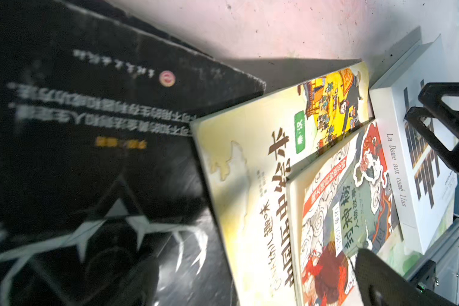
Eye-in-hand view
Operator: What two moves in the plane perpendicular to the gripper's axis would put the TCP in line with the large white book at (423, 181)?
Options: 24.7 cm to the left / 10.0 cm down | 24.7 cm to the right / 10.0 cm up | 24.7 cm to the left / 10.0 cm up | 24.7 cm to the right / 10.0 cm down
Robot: 24.7 cm to the right / 10.0 cm down
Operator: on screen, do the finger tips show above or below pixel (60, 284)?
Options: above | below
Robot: above
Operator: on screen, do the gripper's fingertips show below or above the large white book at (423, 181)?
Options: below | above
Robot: below
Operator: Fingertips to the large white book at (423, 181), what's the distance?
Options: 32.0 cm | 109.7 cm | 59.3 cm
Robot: 32.0 cm
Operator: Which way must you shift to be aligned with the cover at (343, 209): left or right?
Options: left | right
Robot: right
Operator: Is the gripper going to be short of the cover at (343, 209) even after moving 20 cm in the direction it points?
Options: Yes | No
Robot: No
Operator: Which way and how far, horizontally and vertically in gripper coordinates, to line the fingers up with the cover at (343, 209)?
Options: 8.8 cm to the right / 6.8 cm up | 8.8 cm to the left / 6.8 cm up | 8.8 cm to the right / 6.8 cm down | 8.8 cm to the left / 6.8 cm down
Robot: 8.8 cm to the right / 6.8 cm down
